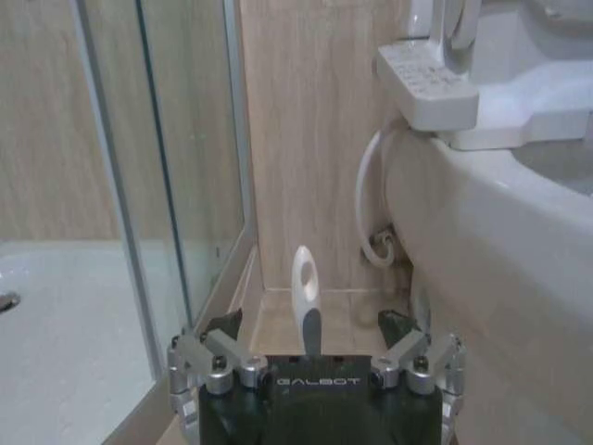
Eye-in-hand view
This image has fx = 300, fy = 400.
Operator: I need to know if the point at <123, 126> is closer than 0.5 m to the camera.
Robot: Yes
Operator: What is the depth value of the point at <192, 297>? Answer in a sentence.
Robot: Along the camera's viewing axis, the point at <192, 297> is 0.543 m out.
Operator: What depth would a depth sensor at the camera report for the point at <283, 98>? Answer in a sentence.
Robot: The depth of the point at <283, 98> is 0.732 m.
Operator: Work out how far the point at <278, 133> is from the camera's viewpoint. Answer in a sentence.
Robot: As far as I can tell, the point at <278, 133> is 0.748 m from the camera.
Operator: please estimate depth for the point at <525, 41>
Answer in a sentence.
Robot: Relative to the camera, the point at <525, 41> sits at a depth of 0.390 m.
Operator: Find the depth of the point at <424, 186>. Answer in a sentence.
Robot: The depth of the point at <424, 186> is 0.443 m.
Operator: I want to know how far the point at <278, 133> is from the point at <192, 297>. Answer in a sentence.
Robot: The straight-line distance between the point at <278, 133> and the point at <192, 297> is 0.365 m.
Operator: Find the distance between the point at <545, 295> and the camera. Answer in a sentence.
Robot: The range from the camera to the point at <545, 295> is 0.260 m.
